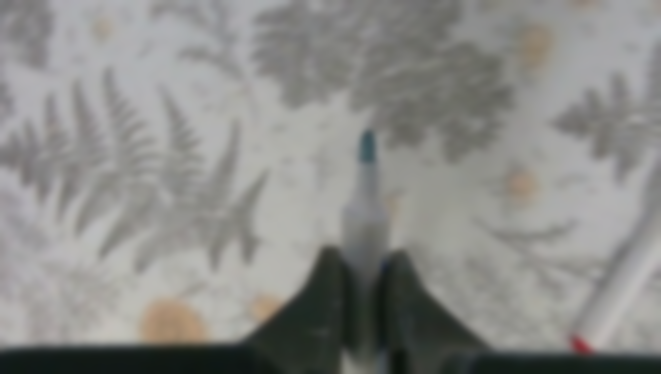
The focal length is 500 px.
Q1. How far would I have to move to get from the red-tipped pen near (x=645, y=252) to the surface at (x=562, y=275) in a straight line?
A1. ~35 mm.

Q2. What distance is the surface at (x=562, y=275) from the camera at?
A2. ~209 mm.

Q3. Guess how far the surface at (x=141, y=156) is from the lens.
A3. ~258 mm.

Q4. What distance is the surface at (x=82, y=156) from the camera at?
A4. ~267 mm.

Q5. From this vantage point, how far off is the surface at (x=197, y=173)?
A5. ~251 mm.

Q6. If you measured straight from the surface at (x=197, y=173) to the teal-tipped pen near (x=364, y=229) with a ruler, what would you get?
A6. ~144 mm.

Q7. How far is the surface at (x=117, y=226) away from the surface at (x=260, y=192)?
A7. ~83 mm.

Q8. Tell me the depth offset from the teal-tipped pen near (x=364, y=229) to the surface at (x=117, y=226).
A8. ~140 mm.

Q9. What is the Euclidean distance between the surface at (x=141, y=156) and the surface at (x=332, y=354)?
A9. ~206 mm.

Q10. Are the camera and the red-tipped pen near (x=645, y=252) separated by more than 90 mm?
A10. Yes.

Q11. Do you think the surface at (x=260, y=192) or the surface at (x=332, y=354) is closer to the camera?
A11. The surface at (x=332, y=354).

